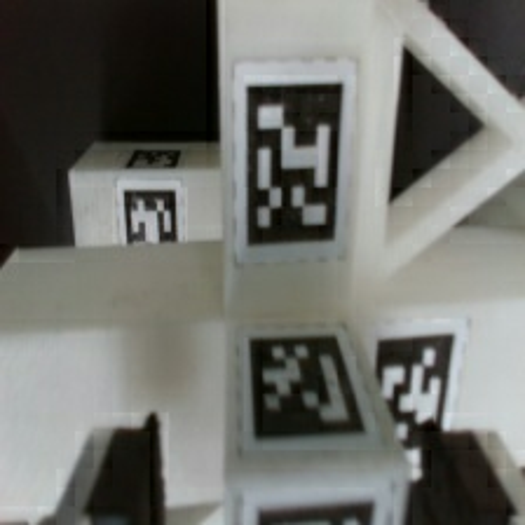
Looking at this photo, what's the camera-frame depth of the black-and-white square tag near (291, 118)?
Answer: 7.6 cm.
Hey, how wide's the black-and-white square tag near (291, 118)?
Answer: 2.4 cm.
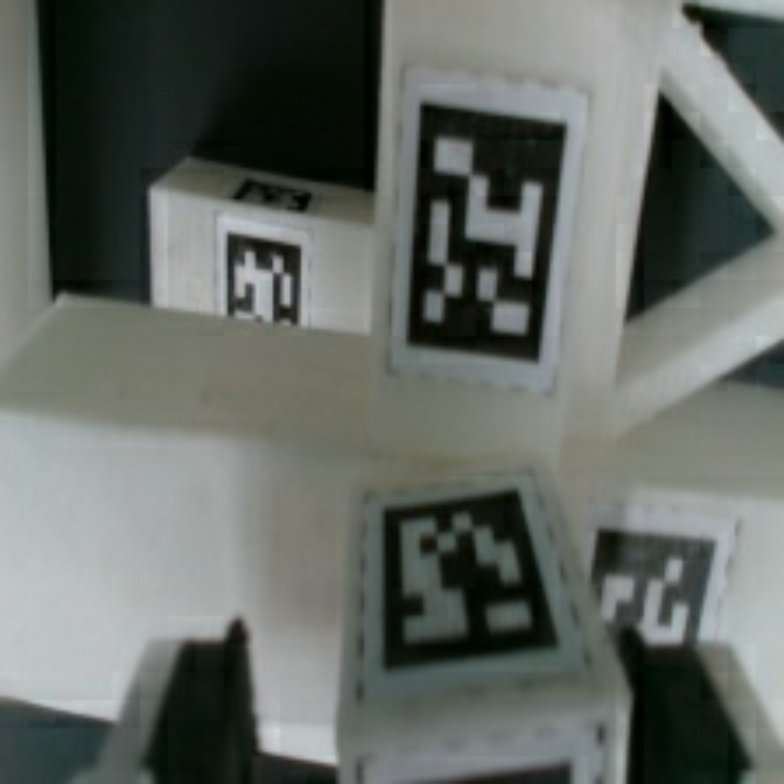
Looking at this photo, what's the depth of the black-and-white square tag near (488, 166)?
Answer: 7.8 cm.
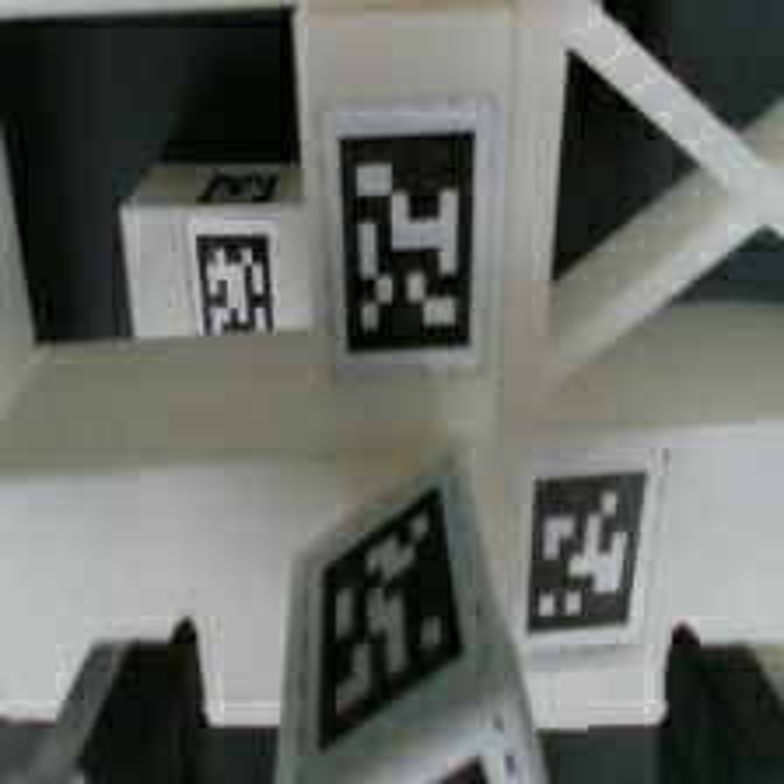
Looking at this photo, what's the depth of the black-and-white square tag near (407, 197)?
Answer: 8.4 cm.
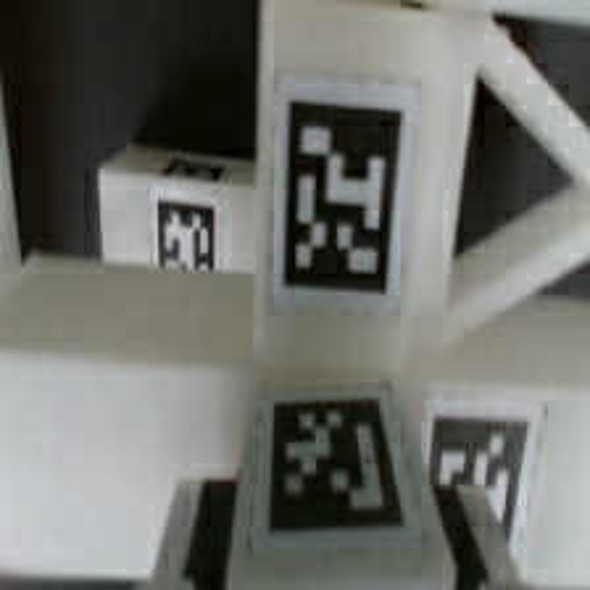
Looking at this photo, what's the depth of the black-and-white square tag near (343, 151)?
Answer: 7.3 cm.
